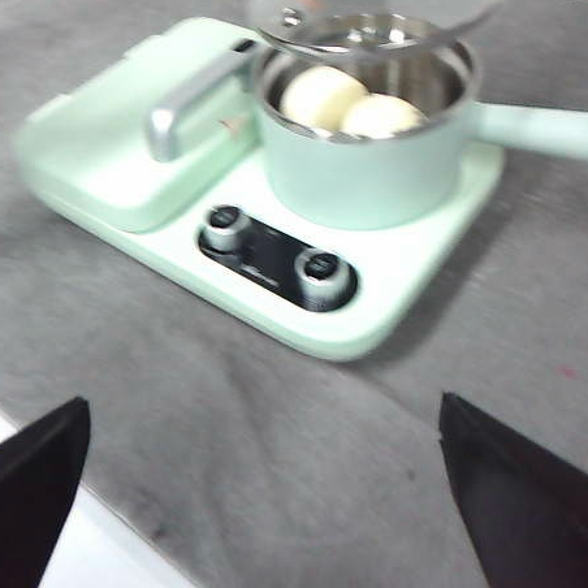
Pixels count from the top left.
Suppose a detector swapped the horizontal pixel positions of the curved chrome handle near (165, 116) and the smooth cream-white bun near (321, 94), with x growing rightward. Would the x-value it gives the curved chrome handle be too small or too large?
too large

Held up as a printed transparency and seen from its printed side, which side of the smooth cream-white bun would the curved chrome handle be on, left or right?
left

